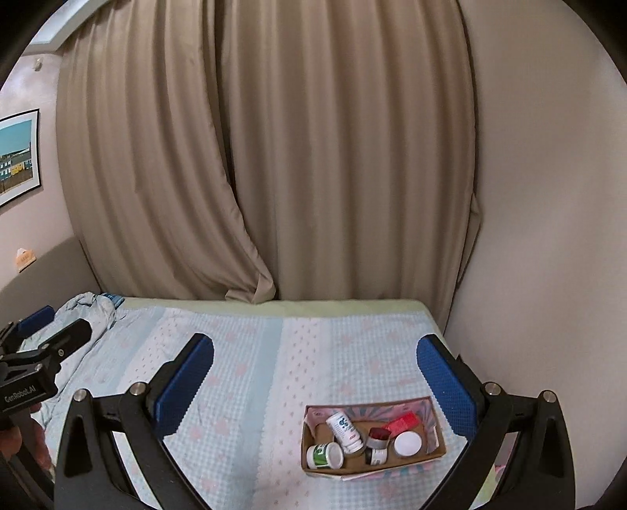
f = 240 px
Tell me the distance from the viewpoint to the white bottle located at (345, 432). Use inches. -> 17.3 inches
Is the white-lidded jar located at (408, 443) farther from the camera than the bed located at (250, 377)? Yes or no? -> no
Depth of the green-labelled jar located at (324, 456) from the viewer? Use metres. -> 0.378 metres
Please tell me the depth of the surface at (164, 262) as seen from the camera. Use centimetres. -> 99.5 centimetres
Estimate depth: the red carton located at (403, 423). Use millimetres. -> 471 millimetres
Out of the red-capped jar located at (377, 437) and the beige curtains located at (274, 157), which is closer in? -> the red-capped jar
